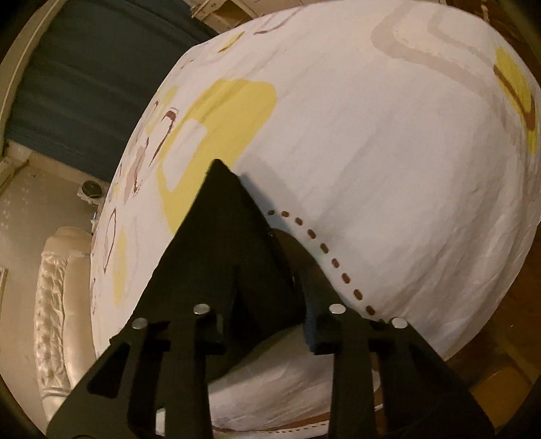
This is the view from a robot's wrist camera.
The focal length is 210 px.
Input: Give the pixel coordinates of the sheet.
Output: x=388, y=152
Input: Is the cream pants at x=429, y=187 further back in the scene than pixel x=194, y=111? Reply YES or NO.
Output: cream pants not found
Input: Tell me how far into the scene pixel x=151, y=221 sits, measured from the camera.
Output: 283 millimeters
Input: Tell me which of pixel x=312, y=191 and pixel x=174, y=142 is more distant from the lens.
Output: pixel x=174, y=142
